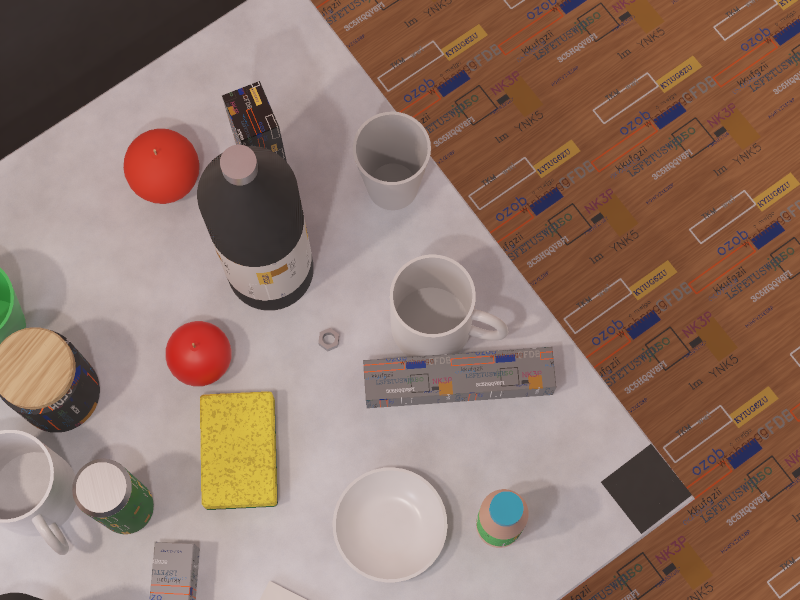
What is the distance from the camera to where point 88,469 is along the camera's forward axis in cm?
138.9

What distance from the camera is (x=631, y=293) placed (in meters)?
2.273

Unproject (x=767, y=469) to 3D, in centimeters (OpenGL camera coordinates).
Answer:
(52.0, -24.0, -220.4)

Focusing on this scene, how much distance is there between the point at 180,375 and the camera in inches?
59.19

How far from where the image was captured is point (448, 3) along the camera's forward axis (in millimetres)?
2395

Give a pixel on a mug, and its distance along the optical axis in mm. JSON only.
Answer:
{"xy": [30, 488], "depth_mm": 1515}

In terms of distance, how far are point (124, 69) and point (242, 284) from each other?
1.902 feet

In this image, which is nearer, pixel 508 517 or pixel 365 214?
pixel 508 517

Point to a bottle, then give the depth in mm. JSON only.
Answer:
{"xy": [257, 226], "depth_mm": 1329}

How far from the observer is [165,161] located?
1534 mm

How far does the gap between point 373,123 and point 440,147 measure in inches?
32.74

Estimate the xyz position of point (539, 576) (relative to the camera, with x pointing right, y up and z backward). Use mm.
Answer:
(134, -265, -1494)

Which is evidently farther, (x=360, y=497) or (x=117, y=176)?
(x=117, y=176)

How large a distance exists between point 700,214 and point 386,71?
518 mm

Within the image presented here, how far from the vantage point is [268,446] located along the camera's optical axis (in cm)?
149.9

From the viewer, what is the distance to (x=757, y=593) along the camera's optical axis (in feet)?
7.083

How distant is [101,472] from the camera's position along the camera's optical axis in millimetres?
1388

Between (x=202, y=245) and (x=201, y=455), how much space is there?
0.222 meters
